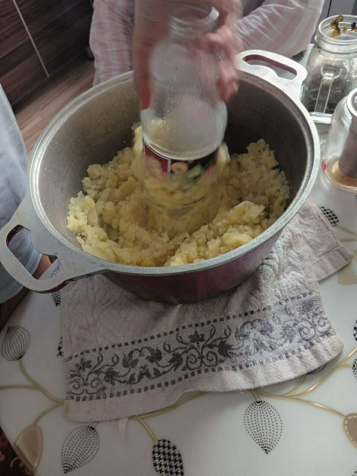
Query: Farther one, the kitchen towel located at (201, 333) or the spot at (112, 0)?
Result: the spot at (112, 0)
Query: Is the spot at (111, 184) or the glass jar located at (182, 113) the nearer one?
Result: the glass jar located at (182, 113)
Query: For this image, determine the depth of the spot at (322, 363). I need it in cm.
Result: 53.1 cm
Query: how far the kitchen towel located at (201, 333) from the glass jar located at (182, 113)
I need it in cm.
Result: 24.3 cm
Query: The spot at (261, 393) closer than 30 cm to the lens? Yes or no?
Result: no
